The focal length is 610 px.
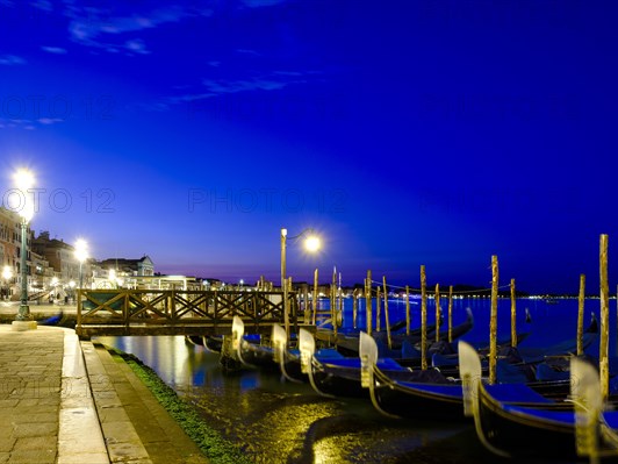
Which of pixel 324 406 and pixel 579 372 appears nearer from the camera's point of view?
pixel 579 372

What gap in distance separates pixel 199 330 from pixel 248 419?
16.9 ft

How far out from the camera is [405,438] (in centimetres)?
906

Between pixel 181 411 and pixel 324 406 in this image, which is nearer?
pixel 181 411

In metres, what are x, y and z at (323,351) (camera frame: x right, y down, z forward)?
(0.31, 2.59, 13.22)

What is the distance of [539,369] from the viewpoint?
34.2ft

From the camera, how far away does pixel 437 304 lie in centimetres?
1991

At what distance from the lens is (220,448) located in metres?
7.12

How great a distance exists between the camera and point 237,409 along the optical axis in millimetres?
11493

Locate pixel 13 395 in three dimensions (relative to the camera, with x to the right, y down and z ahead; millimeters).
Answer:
(-2909, 1612, 5971)

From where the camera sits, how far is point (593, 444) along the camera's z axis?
350 cm

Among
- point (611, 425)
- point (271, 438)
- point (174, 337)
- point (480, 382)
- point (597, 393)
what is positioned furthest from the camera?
point (174, 337)

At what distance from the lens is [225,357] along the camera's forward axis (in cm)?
1690

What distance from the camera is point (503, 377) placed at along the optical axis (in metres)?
10.7

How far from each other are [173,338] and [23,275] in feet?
49.6

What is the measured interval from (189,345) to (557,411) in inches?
701

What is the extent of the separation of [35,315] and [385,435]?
16.5m

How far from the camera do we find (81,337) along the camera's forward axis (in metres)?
13.7

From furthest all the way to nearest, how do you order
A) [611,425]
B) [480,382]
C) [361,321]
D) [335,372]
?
[361,321]
[335,372]
[480,382]
[611,425]

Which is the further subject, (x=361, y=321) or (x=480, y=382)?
(x=361, y=321)

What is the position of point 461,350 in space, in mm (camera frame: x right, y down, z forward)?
(1991, 1546, 7980)

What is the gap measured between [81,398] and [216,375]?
34.1 ft

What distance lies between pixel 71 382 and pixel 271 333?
9840 millimetres
